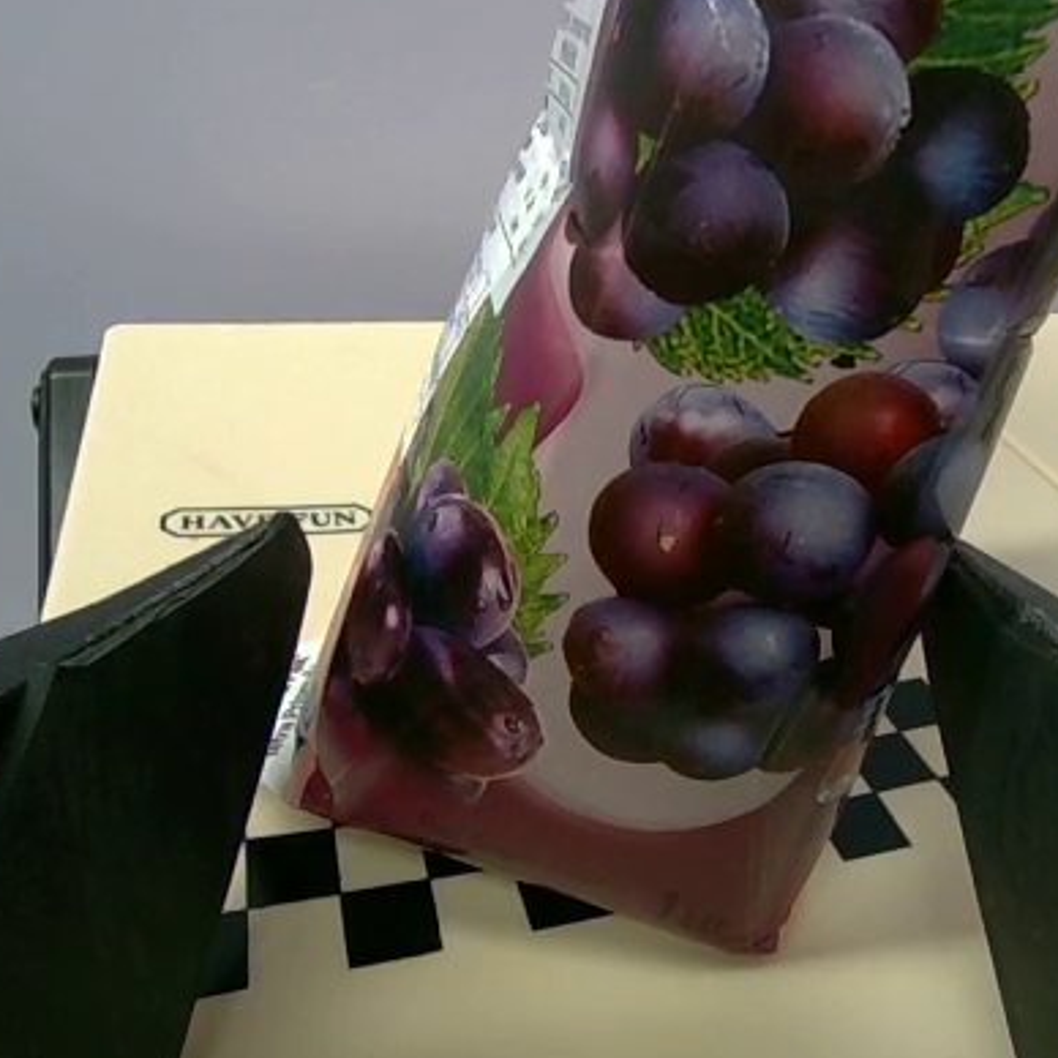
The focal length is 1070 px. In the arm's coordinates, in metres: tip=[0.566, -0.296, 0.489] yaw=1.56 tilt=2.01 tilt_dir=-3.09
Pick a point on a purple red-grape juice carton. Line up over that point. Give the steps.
Purple red-grape juice carton: pixel (890, 12)
Going straight down, the gripper lands at: (578, 788)
Offset right in the image ≈ 0.016 m
Offset up in the image ≈ -0.029 m (as if seen from straight overhead; perspective puts the point's pixel above the landing spot)
Image right, in the arm's axes = (cos(yaw), sin(yaw)) = (cos(1.56), sin(1.56)) = (0.011, 1.000)
Image up, in the arm's axes = (-sin(yaw), cos(yaw)) = (-1.000, 0.011)
Move = offset right * image right + offset up * image up = 0.016 * (0.011, 1.000) + (-0.029) * (-1.000, 0.011) = (0.029, 0.016) m
Target = tip + move = (0.566, -0.296) + (0.029, 0.016) = (0.595, -0.280) m
Distance to move = sqrt(0.029^2 + 0.016^2) = 0.033 m
Lined up before the move (within 0.02 m)? 0.033 >= 0.02, so no
